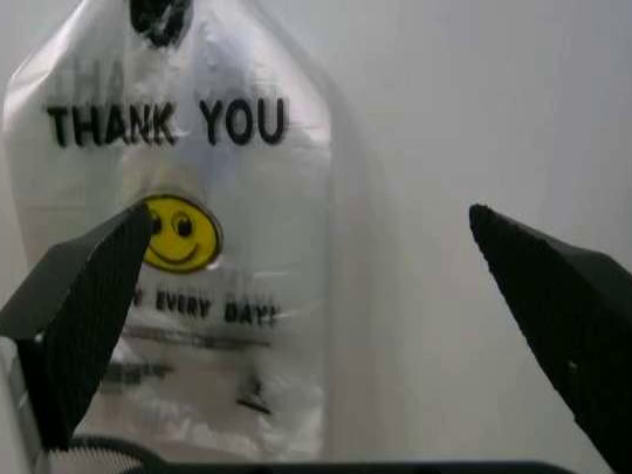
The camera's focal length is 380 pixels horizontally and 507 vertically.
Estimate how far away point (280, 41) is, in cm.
34.9
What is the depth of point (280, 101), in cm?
33.6
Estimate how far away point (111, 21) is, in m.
0.360
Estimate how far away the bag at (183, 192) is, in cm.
38.0
